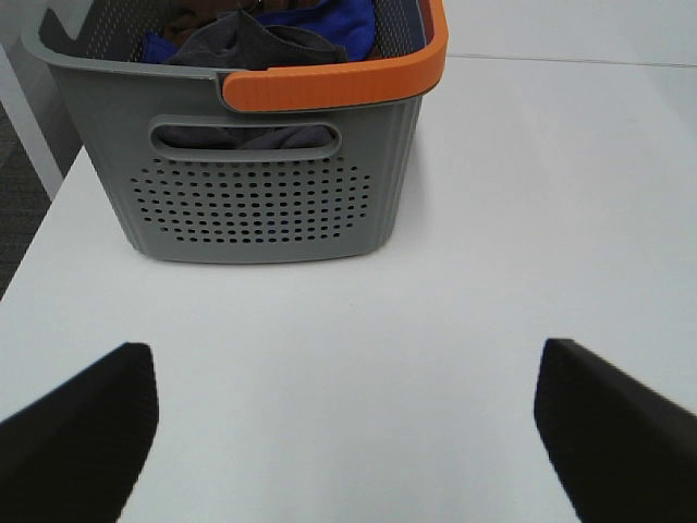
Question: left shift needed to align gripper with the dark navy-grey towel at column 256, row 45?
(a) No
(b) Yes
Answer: (b)

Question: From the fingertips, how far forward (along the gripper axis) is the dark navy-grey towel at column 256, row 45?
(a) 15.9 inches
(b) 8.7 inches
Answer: (a)

